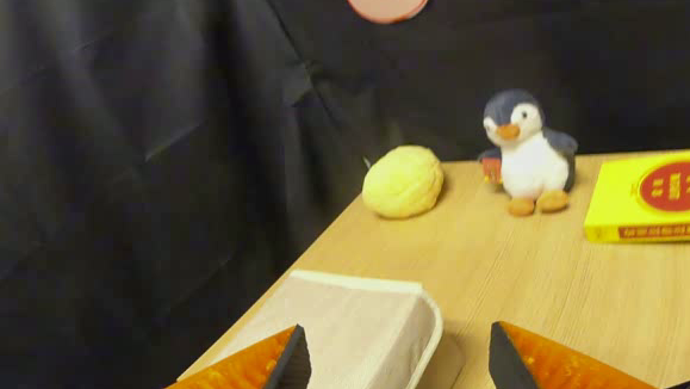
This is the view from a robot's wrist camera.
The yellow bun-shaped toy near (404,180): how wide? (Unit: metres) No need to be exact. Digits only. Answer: 0.16
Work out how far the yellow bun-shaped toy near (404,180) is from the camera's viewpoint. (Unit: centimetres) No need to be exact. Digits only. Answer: 75
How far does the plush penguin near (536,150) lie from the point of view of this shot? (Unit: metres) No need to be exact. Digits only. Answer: 0.62
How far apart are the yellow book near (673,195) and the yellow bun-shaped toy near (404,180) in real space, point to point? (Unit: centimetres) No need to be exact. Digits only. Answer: 48
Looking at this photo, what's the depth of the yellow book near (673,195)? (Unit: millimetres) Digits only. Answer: 456
